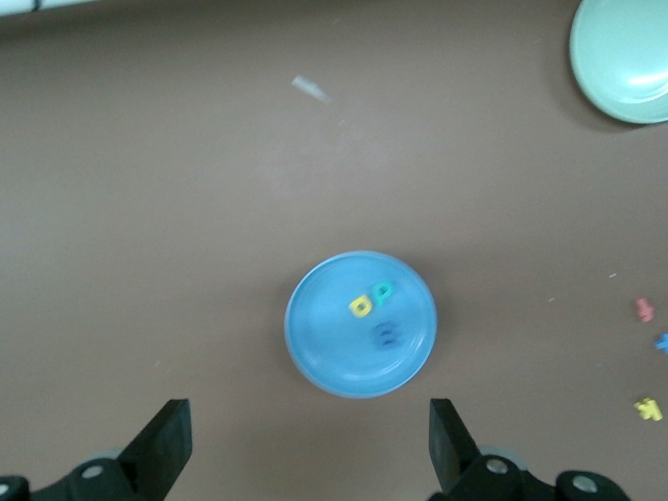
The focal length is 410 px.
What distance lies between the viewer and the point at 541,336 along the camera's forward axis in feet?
1.826

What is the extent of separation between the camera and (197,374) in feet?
1.863

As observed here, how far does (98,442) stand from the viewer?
22.93 inches

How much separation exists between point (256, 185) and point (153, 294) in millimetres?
207

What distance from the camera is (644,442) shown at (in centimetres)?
57.5

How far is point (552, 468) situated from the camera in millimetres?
581

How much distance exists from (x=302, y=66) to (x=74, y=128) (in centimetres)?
30.9

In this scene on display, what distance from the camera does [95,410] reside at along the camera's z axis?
1.890 feet

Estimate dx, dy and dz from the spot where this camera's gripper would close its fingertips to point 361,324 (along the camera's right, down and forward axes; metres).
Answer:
(0.044, 0.032, 0.387)

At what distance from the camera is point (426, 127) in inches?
20.53

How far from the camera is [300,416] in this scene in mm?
575

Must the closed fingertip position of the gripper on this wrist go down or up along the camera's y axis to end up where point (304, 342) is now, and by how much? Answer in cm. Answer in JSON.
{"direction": "down", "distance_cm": 5.6}

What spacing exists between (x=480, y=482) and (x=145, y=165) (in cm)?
54.8

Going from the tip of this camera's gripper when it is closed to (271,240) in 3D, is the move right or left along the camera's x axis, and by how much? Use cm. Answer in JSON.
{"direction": "left", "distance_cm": 7.7}

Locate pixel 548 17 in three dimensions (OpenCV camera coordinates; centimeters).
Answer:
(26.5, -29.9, 50.3)

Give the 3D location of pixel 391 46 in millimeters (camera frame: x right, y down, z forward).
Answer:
(69, -264, 509)

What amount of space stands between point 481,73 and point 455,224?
195 mm

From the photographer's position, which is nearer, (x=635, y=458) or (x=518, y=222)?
(x=518, y=222)

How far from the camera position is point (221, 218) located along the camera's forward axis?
53.9 cm

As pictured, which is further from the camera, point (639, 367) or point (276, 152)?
point (639, 367)

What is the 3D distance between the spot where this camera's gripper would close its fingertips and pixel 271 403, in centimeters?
44.2

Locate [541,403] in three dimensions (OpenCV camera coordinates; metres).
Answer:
(0.289, 0.210, 0.569)

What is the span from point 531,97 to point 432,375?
1.285ft

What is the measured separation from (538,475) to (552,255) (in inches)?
12.73
